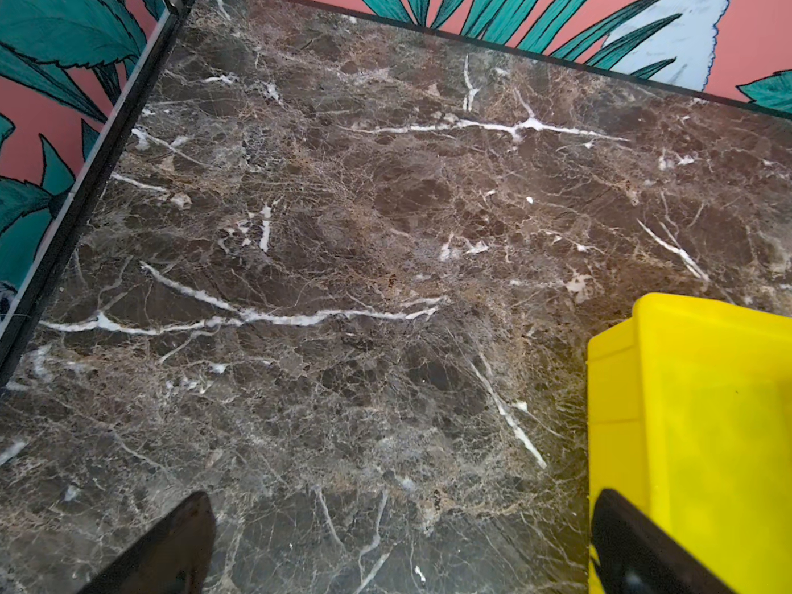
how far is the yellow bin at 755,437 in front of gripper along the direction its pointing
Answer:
Close to 6.0 inches.
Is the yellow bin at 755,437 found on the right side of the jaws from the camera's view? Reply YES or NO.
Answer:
YES
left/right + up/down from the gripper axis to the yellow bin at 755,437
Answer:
Move the gripper 10.8 inches to the right and 5.4 inches down.
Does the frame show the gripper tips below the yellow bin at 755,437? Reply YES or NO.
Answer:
YES.
